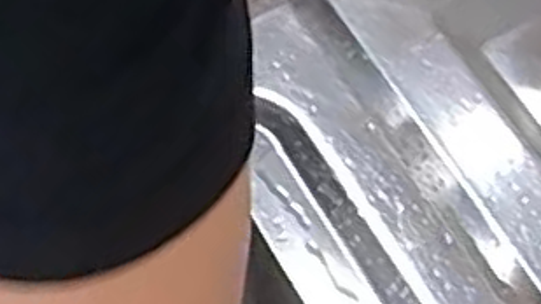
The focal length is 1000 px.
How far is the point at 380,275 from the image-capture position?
1.508ft

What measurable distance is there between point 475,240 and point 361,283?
57 mm

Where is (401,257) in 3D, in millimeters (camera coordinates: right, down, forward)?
(61, 49, 461)

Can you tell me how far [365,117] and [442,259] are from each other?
81mm

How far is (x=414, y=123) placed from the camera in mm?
489

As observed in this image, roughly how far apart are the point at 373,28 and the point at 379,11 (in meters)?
0.012

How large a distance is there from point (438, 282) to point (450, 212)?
0.035 metres

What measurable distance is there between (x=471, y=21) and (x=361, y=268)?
0.156 meters

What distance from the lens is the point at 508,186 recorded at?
466 millimetres

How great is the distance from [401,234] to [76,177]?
11.06 inches

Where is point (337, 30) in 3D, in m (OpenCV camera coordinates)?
(0.034, -0.063, 0.511)

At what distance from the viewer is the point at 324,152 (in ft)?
1.597

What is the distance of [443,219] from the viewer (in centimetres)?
46.5

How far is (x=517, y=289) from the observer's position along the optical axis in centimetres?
44.9

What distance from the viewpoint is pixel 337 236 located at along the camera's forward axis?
470 mm

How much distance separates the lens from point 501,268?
17.87 inches

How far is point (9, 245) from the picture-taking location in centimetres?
22.1

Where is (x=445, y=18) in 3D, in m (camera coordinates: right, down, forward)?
(0.094, -0.072, 0.530)
